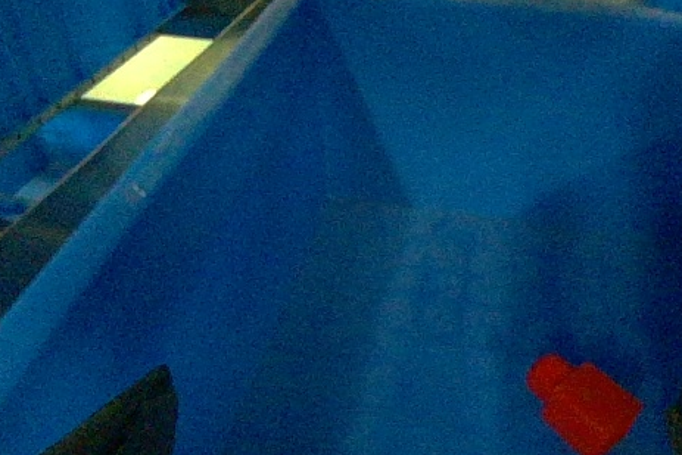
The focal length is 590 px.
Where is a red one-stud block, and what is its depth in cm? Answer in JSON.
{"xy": [591, 413], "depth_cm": 30.9}
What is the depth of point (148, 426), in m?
0.085
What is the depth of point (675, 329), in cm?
39.3
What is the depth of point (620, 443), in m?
0.331
